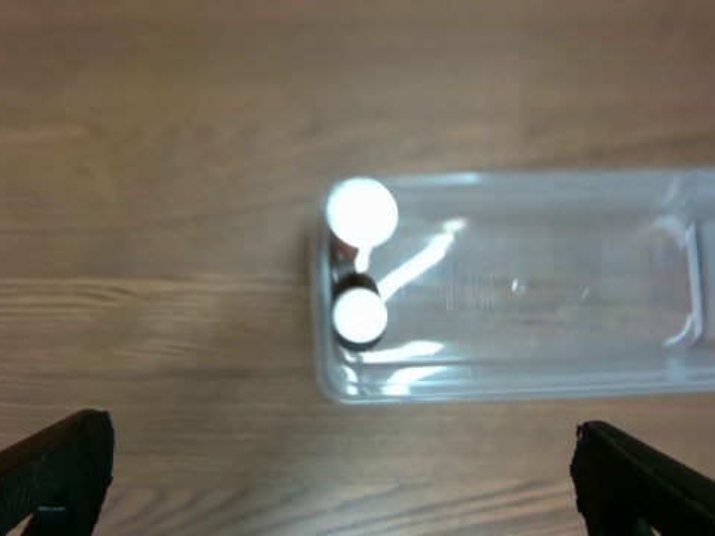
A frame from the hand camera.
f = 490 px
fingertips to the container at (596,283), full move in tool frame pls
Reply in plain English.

The gripper should go 207 mm to the right, 110 mm down and 274 mm forward.

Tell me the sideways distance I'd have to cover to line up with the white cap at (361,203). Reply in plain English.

My estimate is 10 mm to the right.

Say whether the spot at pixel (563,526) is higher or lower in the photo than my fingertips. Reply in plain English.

In the photo, the spot at pixel (563,526) appears lower than the fingertips.

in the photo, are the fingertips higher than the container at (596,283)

No.

